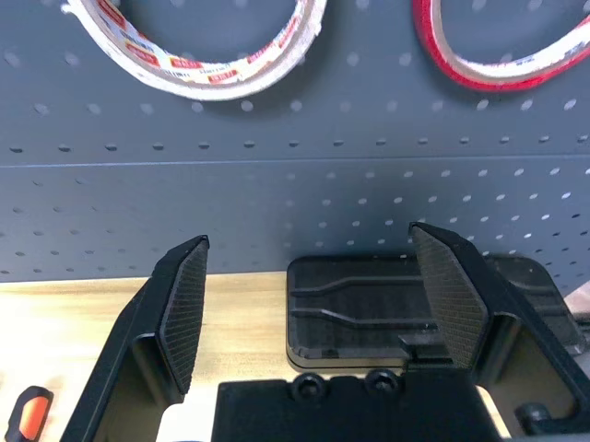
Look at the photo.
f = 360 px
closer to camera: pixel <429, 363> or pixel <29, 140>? I'd say pixel <29, 140>.
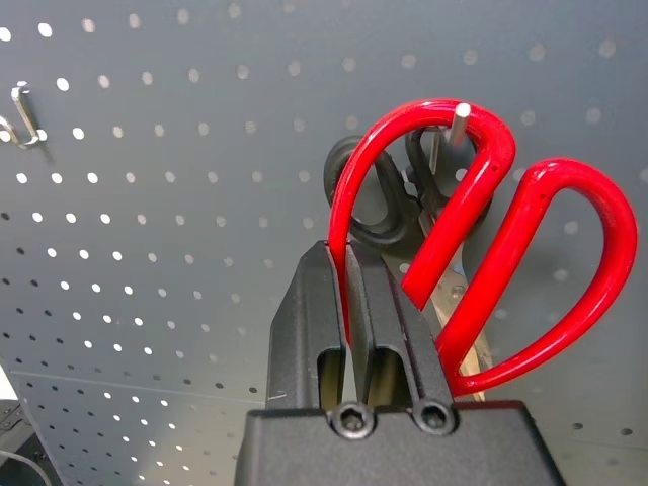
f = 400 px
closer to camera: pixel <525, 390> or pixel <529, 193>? I'd say pixel <529, 193>.
